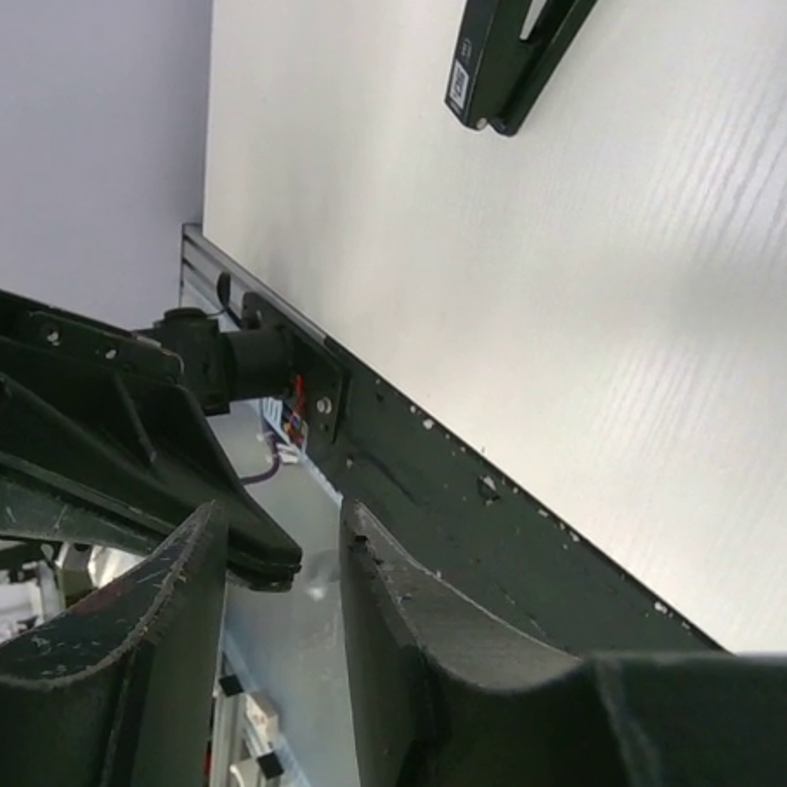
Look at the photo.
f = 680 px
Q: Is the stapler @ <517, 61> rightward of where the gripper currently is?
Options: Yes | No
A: Yes
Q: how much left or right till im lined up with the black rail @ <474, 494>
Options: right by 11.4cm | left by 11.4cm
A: right by 11.4cm
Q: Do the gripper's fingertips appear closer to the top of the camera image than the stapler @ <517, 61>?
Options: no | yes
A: no
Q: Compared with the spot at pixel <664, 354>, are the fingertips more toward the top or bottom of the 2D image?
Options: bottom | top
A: bottom
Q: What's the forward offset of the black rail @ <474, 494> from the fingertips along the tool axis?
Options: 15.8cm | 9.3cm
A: 15.8cm
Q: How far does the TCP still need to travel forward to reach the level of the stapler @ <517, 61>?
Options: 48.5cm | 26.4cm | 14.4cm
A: 26.4cm
